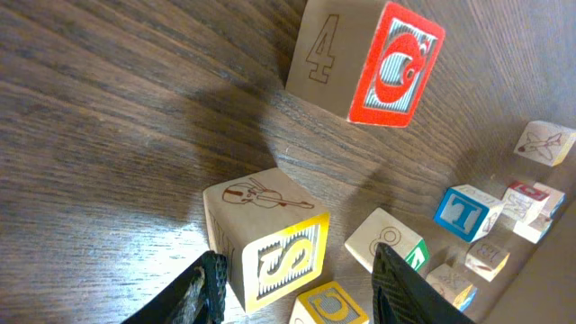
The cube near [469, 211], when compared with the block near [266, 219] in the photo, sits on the right.
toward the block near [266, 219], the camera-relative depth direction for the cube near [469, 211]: closer
